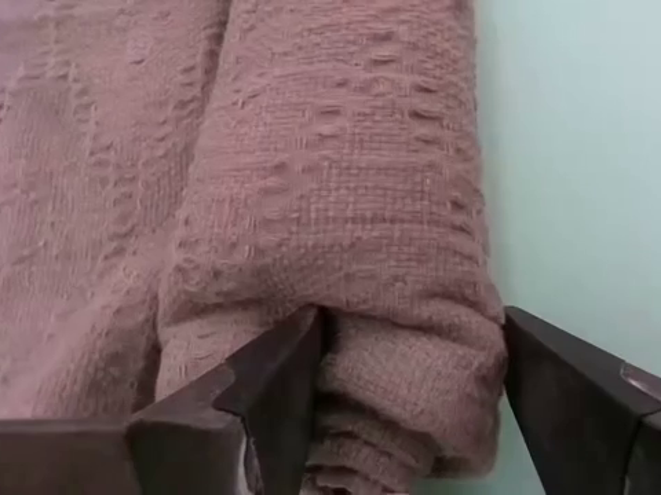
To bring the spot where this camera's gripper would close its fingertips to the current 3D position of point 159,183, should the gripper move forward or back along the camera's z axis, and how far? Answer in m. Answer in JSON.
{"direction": "forward", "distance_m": 0.050}

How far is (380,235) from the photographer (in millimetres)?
101

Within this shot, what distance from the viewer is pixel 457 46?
114mm

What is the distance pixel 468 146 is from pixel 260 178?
0.052 m

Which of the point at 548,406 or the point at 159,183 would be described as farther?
the point at 159,183

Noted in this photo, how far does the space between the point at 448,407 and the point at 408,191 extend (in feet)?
0.160

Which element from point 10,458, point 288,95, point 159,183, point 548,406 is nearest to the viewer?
point 10,458

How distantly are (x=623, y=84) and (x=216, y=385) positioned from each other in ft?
0.464

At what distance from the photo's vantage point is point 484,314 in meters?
0.099

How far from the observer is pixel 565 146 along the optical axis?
0.129m

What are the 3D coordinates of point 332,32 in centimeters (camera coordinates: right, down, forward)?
(0.1, -5.6, 11.6)

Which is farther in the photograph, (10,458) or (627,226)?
(627,226)

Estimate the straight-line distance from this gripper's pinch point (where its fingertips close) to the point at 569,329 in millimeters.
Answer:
49

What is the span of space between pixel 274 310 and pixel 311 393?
0.022m

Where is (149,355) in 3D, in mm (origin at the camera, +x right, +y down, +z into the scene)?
(-55, 33, 140)

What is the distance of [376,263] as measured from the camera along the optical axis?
100mm

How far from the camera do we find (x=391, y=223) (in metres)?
0.101

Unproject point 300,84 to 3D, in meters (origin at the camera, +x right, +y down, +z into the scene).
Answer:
(-0.007, -0.042, 0.115)

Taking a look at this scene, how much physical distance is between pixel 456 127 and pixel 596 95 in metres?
0.057

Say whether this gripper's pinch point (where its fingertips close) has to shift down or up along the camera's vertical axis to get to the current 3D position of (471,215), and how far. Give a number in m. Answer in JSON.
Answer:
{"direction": "up", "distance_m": 0.028}

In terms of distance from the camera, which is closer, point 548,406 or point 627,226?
point 548,406

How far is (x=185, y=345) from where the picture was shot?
0.112 metres

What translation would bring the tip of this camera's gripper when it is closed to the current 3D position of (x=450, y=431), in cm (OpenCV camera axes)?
(0.6, 1.9, -1.6)

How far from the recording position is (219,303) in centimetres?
11.0

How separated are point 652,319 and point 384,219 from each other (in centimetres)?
8.1

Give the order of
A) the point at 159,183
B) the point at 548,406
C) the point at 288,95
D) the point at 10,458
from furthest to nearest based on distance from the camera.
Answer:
the point at 159,183, the point at 288,95, the point at 548,406, the point at 10,458

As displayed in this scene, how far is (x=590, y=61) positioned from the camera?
132 mm
